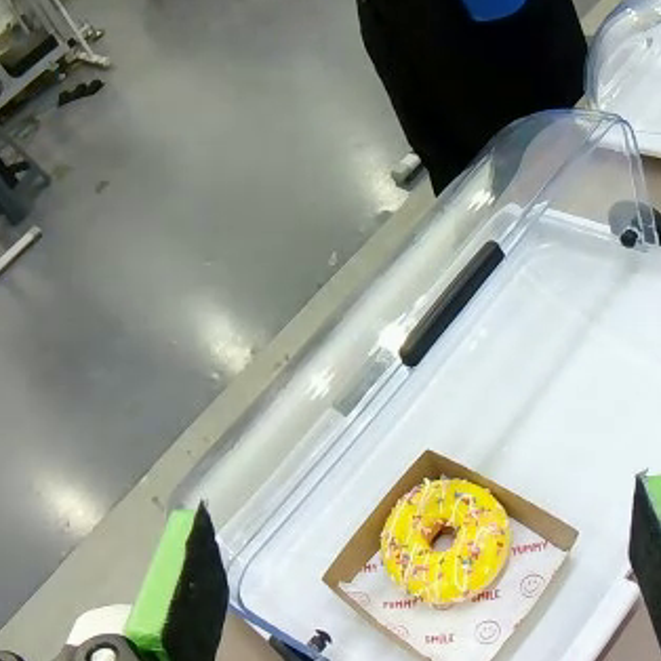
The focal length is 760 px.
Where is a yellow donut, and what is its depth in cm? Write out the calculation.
Pixel: (449, 575)
Edges: (401, 586), (491, 495)
Span in the image = √((491 − 401)² + (586 − 495)²) = 128 px
Actual span ≈ 9.1 cm
Depth = focal length × actual span ÷ span in the image = 760 × 9.1 ÷ 128 = 54.0 cm
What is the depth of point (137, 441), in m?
2.046
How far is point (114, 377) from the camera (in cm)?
225.4
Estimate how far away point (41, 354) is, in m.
2.465
